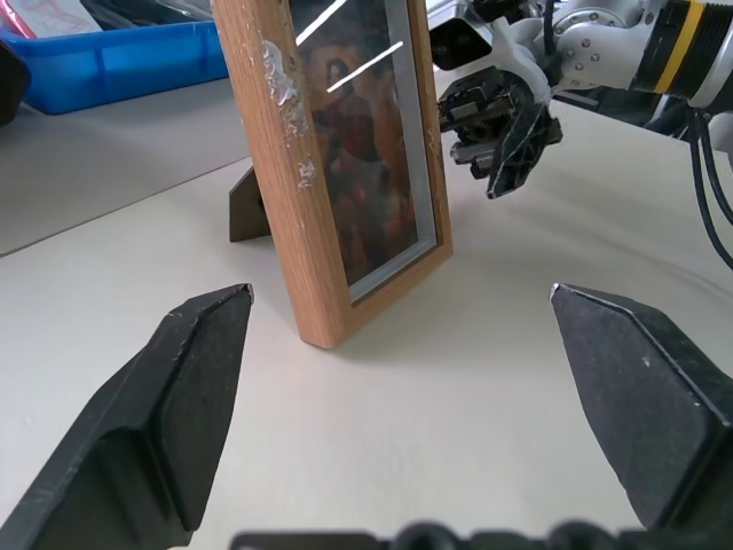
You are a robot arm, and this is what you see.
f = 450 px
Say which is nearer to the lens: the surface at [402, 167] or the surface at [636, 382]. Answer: The surface at [636, 382]
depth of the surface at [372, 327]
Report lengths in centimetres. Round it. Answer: Roughly 25 cm
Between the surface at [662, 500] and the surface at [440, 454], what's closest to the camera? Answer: The surface at [662, 500]
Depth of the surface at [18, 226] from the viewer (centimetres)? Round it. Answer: Roughly 28 cm
